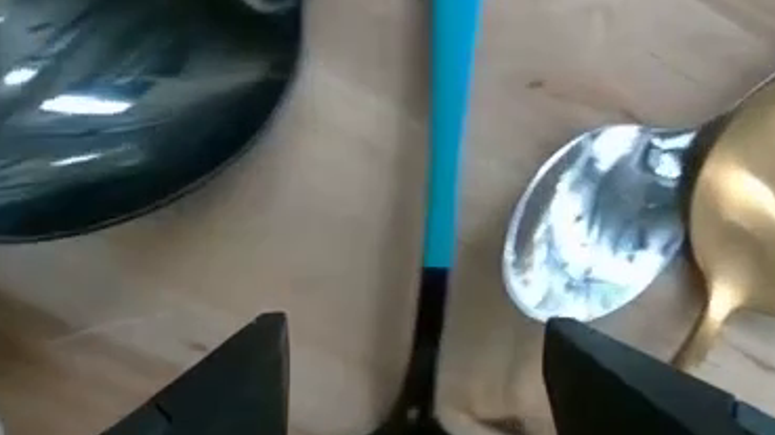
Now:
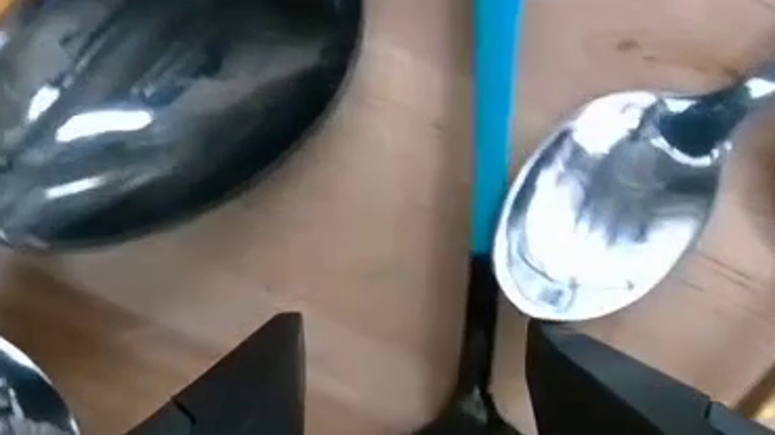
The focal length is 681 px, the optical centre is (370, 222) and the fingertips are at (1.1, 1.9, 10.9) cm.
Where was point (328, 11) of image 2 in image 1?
[275, 32]
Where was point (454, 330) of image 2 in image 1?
[400, 341]
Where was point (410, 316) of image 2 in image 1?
[352, 328]
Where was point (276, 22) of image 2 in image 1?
[227, 36]
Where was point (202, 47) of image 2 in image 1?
[168, 48]
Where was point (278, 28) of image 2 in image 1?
[230, 41]
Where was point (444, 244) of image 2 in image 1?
[384, 259]
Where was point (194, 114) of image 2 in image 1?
[160, 109]
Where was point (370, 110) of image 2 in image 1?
[306, 131]
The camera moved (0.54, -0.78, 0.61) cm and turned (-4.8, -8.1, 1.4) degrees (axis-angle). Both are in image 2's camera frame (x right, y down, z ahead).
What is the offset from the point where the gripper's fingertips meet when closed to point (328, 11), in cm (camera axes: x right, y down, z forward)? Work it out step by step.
Match in image 1: (275, 32)
Lens distortion: small
Corrected for the turn = (275, 32) rotated by (4.8, 8.1, -1.4) degrees = (365, -28)
Shift in y = -28 - 11 = -39 px
Pixels from centre = -28 - 222 = -250 px
Depth = (focal length * move down - pixels from centre * move ahead) / shift = (681 * (-0.78) - (-250) * 0.61) / (-39) = (-531.18 - (-152.5)) / (-39) = -378.68 / (-39) = 9.7 cm
Right of the camera = (x - centre x) * depth / focal length = (328 - 370) * 9.7 / 681 = -0.6 cm
Down from the camera = (y - centre y) * depth / focal length = (11 - 222) * 9.7 / 681 = -3.0 cm
Offset = (right, down, depth) - fingertips = (-0.6, -3.0, 9.7) - (1.1, 1.9, 10.9) = (-1.7, -4.9, -1.2) cm
Is that point where the fingertips would close? no
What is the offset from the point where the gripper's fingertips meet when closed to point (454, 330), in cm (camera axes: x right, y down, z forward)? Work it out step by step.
Match in image 1: (400, 341)
Lens distortion: small
Corrected for the turn = (400, 341) rotated by (4.8, 8.1, -1.4) degrees = (499, 282)
Shift in y = 282 - 330 = -48 px
Pixels from centre = 282 - 222 = 60 px
Depth = (focal length * move down - pixels from centre * move ahead) / shift = (681 * (-0.78) - 60 * 0.61) / (-48) = (-531.18 - 36.6) / (-48) = -567.78 / (-48) = 11.8 cm
Right of the camera = (x - centre x) * depth / focal length = (454 - 370) * 11.8 / 681 = 1.5 cm
Down from the camera = (y - centre y) * depth / focal length = (330 - 222) * 11.8 / 681 = 1.9 cm
Offset = (right, down, depth) - fingertips = (1.5, 1.9, 11.8) - (1.1, 1.9, 10.9) = (0.4, 0.0, 0.9) cm
Is that point where the fingertips would close? maybe
